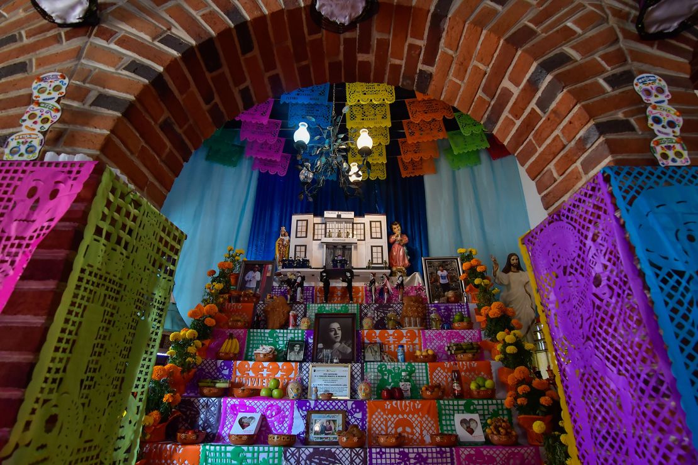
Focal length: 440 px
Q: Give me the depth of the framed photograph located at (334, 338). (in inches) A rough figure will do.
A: about 143 in
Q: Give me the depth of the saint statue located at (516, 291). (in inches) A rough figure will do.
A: about 181 in
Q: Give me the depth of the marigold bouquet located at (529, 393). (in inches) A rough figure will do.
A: about 116 in
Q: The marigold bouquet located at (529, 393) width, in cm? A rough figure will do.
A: about 34 cm
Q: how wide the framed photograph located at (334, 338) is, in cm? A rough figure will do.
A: about 34 cm
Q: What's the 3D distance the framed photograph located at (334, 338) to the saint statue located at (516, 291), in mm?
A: about 2105 mm
